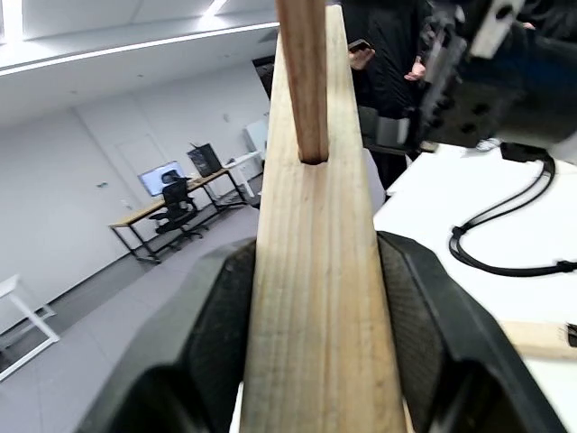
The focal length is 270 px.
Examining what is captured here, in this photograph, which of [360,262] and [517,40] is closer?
[360,262]

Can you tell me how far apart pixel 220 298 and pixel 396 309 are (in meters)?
0.045

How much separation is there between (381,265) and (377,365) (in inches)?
1.13

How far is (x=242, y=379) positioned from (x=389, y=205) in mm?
768

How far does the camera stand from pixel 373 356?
7.0 cm

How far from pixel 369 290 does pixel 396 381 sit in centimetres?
2.3

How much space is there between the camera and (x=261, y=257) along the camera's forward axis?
0.285 feet

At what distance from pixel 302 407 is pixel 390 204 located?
0.773 meters

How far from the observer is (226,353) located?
2.57 inches

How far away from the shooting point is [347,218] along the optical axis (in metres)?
0.093

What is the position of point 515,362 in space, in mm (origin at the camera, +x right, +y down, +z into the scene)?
(38, 24, 48)

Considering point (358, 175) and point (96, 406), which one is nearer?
point (96, 406)

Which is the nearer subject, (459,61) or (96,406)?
(96,406)

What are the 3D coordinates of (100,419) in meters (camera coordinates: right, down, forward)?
(-0.033, 0.031, 0.044)

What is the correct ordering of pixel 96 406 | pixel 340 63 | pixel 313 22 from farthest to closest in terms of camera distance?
pixel 340 63 → pixel 313 22 → pixel 96 406

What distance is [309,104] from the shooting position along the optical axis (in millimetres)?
85

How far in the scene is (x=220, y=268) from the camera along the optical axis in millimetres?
68

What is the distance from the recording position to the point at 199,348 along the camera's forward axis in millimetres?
56

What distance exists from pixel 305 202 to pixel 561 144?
181mm

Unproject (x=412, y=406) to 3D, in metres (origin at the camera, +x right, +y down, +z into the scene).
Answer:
(0.025, 0.040, 0.063)

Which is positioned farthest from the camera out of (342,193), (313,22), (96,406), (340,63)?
(340,63)

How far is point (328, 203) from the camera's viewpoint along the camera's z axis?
0.316ft

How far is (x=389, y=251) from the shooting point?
80 millimetres
